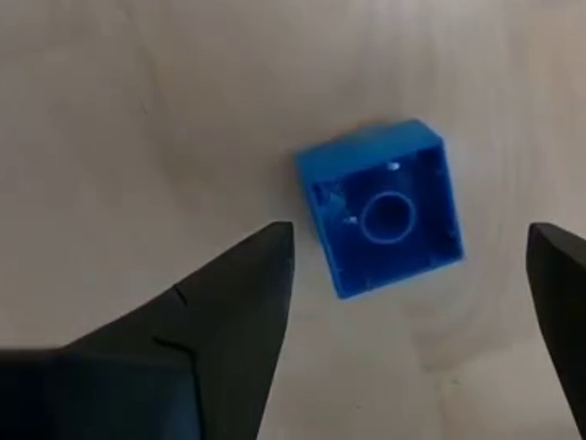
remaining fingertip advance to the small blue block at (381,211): 0.9in
